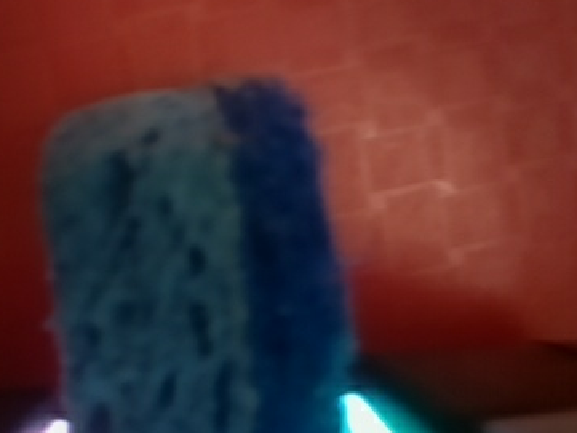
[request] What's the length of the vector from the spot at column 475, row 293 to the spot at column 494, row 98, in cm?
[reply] 2 centimeters
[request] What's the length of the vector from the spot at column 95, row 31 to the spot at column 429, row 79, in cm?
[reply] 4 centimeters
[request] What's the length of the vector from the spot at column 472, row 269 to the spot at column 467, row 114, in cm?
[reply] 2 centimeters
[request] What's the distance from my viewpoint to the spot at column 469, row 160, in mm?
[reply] 65 millimeters
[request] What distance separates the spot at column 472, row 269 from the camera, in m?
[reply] 0.07 meters
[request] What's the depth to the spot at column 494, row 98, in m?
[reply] 0.06 meters
